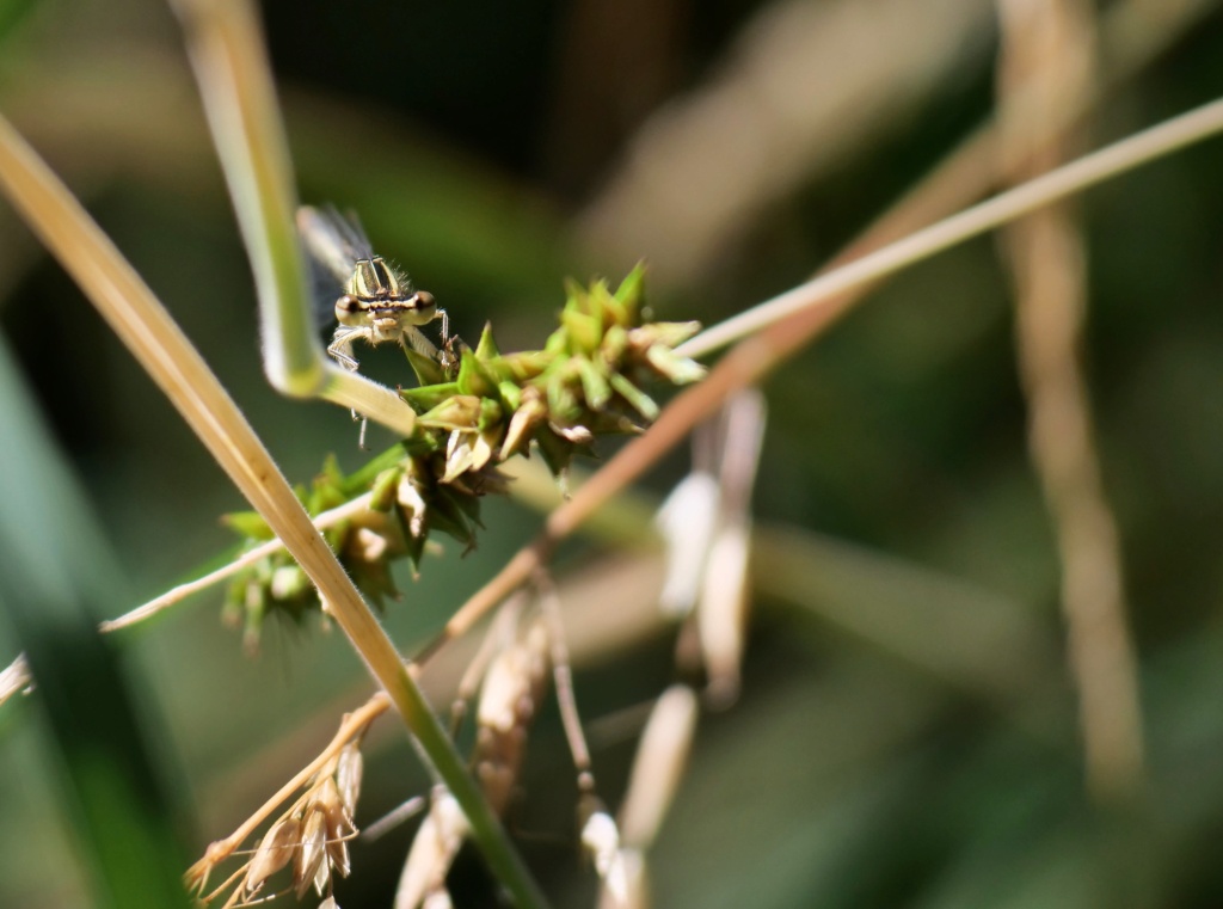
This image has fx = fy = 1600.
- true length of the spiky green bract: 19 millimeters
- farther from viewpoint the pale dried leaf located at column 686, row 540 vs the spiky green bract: The pale dried leaf
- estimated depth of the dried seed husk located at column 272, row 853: 55 millimeters
